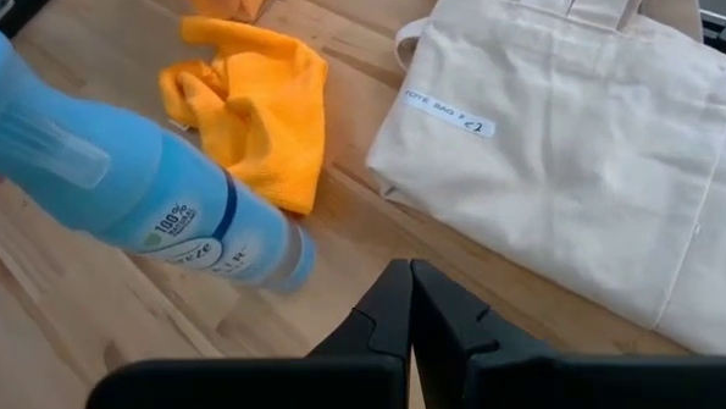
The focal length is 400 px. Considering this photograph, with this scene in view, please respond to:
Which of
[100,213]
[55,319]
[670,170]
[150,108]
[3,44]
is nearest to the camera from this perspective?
[3,44]

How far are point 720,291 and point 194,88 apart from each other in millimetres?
424

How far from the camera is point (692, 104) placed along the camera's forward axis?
246 mm

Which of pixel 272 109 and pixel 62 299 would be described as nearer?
pixel 272 109

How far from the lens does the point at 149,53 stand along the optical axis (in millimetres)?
455

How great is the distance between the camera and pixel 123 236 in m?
0.166

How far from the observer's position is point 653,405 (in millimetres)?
34

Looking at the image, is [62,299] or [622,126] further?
[62,299]

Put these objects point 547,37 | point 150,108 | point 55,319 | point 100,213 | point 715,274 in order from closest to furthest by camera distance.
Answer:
point 100,213, point 715,274, point 547,37, point 55,319, point 150,108

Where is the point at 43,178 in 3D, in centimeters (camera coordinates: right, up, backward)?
(-10.4, 0.8, -13.1)

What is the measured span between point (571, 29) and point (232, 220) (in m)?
0.258

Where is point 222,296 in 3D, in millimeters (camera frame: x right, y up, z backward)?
(-117, -76, -332)

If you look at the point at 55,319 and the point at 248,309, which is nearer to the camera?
the point at 248,309

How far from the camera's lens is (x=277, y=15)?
1.398 ft

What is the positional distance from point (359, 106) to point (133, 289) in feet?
0.851

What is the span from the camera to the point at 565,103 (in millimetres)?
267

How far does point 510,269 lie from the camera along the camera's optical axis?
11.09 inches

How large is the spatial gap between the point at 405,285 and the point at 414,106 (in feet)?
0.743

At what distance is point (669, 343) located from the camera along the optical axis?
0.241 metres

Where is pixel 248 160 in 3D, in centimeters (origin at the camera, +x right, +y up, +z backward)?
(-8.8, 3.4, -30.9)

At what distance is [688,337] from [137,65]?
55.2 cm

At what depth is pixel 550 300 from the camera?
0.268 metres

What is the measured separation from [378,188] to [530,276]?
13.4 cm
